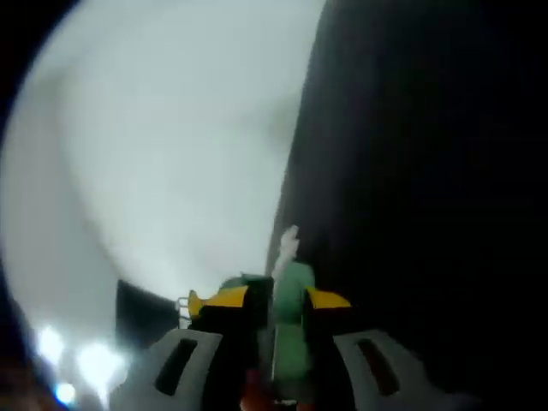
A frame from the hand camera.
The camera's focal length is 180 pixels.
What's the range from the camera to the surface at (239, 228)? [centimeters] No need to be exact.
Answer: around 93 centimeters
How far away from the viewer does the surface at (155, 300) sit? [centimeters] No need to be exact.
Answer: around 62 centimeters
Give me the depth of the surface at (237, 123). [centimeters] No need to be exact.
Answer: around 61 centimeters
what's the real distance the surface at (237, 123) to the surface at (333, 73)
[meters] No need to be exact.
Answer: around 0.49 meters
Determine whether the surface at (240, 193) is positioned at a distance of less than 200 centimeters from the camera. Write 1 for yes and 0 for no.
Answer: 1
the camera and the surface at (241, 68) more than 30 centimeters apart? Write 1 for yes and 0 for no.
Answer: 1
